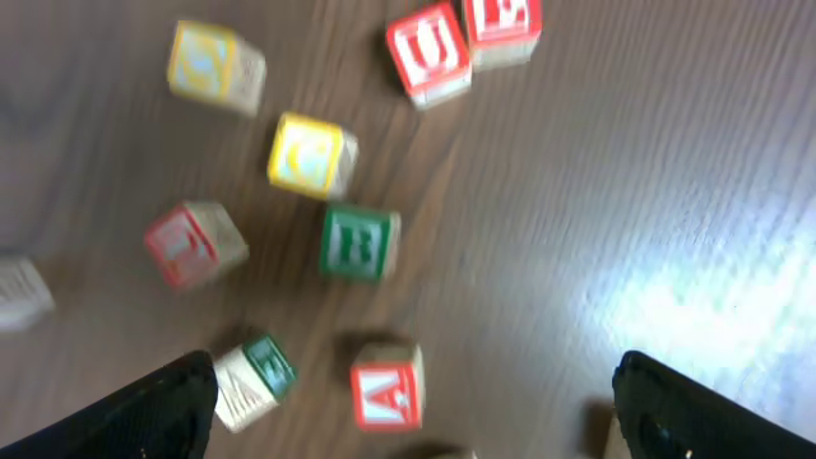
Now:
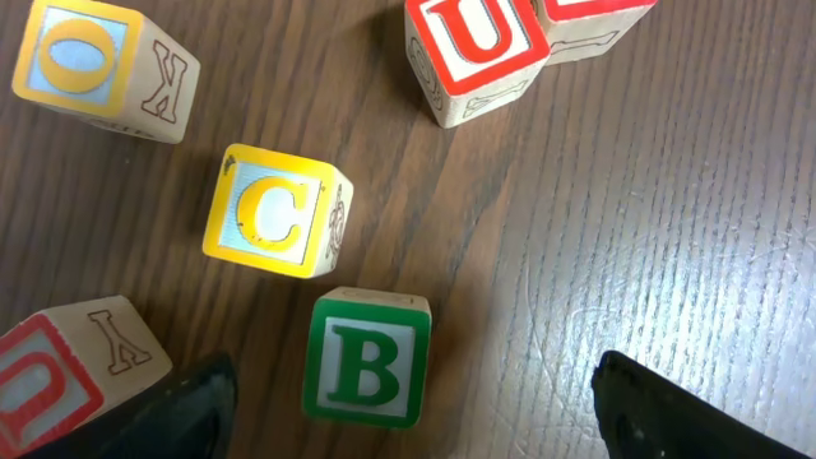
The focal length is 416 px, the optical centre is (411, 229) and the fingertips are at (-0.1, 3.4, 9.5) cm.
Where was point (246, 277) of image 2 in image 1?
[290, 203]
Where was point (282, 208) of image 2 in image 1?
[313, 155]
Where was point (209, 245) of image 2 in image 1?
[270, 176]
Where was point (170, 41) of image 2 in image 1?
[248, 47]
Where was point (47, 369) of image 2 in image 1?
[188, 236]
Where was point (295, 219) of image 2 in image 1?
[319, 161]
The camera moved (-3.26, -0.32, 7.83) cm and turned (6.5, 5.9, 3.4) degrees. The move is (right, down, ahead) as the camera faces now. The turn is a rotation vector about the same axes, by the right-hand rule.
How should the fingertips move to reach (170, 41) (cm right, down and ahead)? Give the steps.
Same point in image 1: (248, 47)
Lens distortion: small
With the camera's turn undone = (248, 47) rotated by (-6.5, -5.9, -3.4) degrees = (195, 105)
Shift in y = 105 - 41 = 64 px
Pixels from centre = 105 - 229 = -124 px
Depth = (focal length * move down - pixels from centre * move ahead) / shift = (416 * (-0.32) - (-124) * 7.83) / 64 = (-133.12 - (-970.92)) / 64 = 837.8 / 64 = 13.1 cm
Right of the camera = (x - centre x) * depth / focal length = (170 - 411) * 13.1 / 416 = -7.6 cm
Down from the camera = (y - centre y) * depth / focal length = (41 - 229) * 13.1 / 416 = -5.9 cm
Offset = (right, down, depth) - fingertips = (-7.6, -5.9, 13.1) - (-0.1, 3.4, 9.5) = (-7.5, -9.3, 3.6) cm
If I closed now, would that point be between the fingertips? no
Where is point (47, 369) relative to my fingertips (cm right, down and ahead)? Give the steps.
Same point in image 1: (188, 236)
Lens distortion: small
With the camera's turn undone = (188, 236) rotated by (-6.5, -5.9, -3.4) degrees = (129, 301)
Shift in x = 129 - 47 = 82 px
Pixels from centre = 129 - 411 = -282 px
Depth = (focal length * move right - pixels from centre * move ahead) / shift = (416 * (-3.26) - (-282) * 7.83) / 82 = (-1356.16 - (-2208.06)) / 82 = 851.9 / 82 = 10.4 cm
Right of the camera = (x - centre x) * depth / focal length = (47 - 411) * 10.4 / 416 = -9.1 cm
Down from the camera = (y - centre y) * depth / focal length = (369 - 229) * 10.4 / 416 = 3.5 cm
Offset = (right, down, depth) - fingertips = (-9.1, 3.5, 10.4) - (-0.1, 3.4, 9.5) = (-9.0, 0.1, 0.9) cm
If I closed now, would that point be between the fingertips? no
